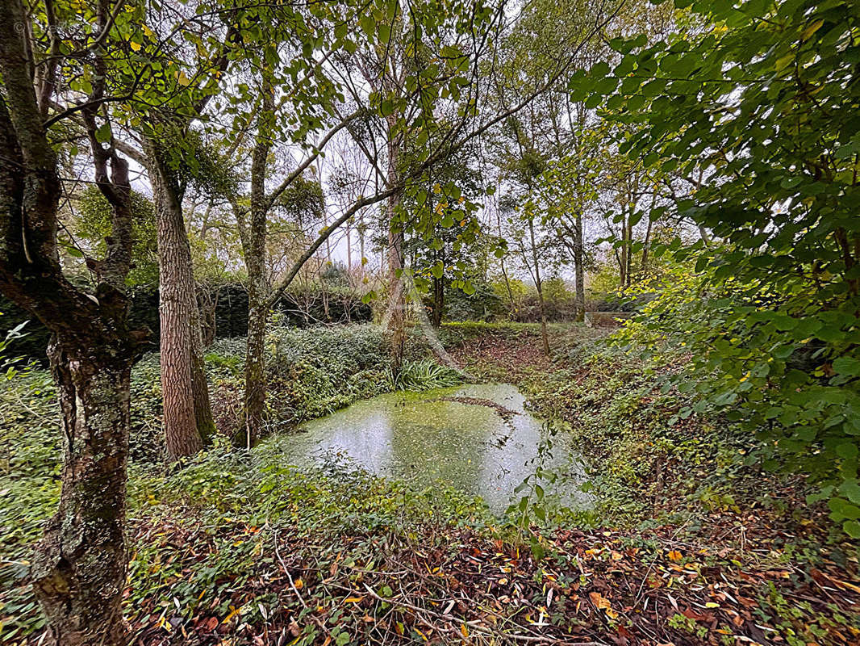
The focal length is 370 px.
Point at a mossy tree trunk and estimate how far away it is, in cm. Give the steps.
Pixel: (177, 320)
Endpoints: (154, 141), (190, 454)
Size in pixels = sqrt((190 - 154)**2 + (454 - 141)**2) = 315 px
Actual size ~ 410.0 cm
Depth = focal length * actual size / size in pixels = 370 * 410.0 / 315 = 481.6 cm
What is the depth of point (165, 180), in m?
4.474
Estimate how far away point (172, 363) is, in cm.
476.3
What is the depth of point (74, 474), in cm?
209.6
